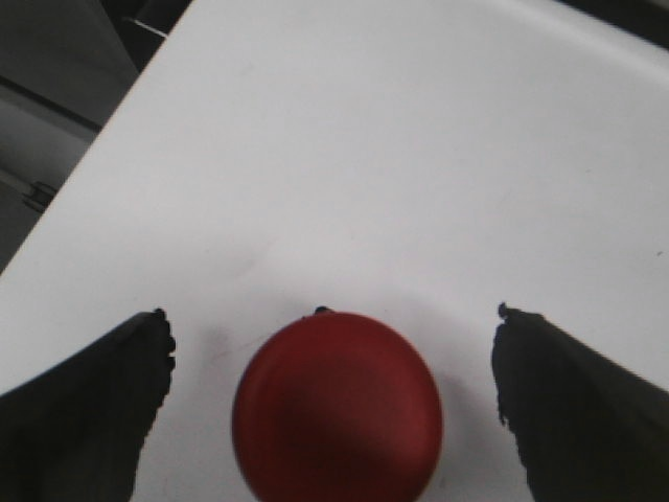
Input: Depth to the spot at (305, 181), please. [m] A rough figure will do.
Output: approx. 0.18 m
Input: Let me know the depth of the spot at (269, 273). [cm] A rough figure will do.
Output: approx. 17 cm
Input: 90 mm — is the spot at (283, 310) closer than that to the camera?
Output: no
